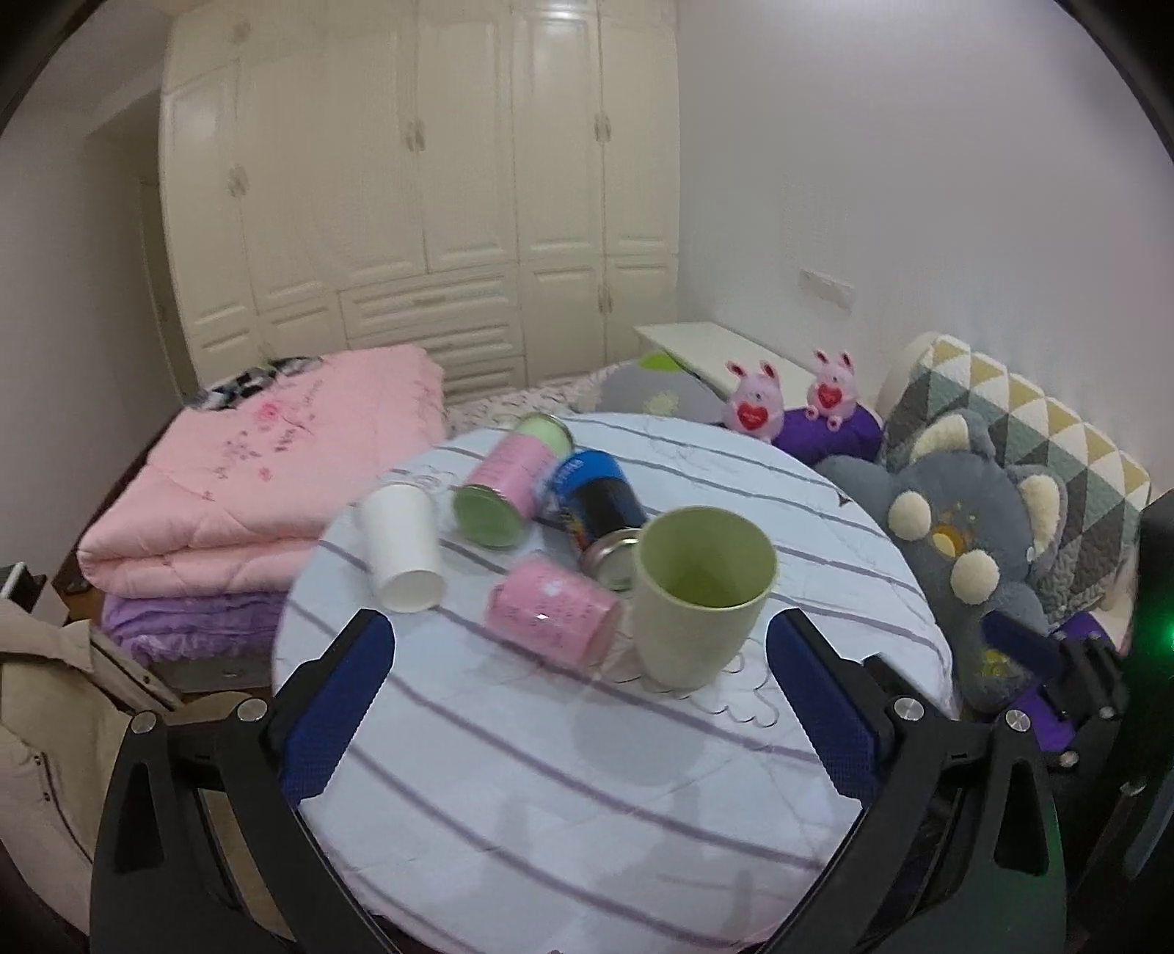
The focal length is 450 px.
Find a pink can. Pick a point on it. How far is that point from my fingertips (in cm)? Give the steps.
Where the fingertips would meet: pixel (576, 600), depth ~ 13.1 cm
Pink can: pixel (550, 617), depth ~ 26.0 cm
Forward = object depth - fingertip depth = 26.0 - 13.1 = 12.9 cm
Right of the fingertips ~ -1.5 cm
Down from the fingertips ~ 4.5 cm
Straight-line distance = sqrt(forward**2 + right**2 + down**2) = sqrt(12.9**2 + (-1.5)**2 + 4.5**2) = 13.7 cm
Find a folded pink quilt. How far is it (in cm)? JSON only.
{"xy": [257, 478], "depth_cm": 75.4}
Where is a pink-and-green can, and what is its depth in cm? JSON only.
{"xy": [506, 481], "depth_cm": 36.0}
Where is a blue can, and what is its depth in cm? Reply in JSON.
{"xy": [598, 514], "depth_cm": 33.1}
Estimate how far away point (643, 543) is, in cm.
24.4
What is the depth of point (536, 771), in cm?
22.0
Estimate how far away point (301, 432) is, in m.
0.910
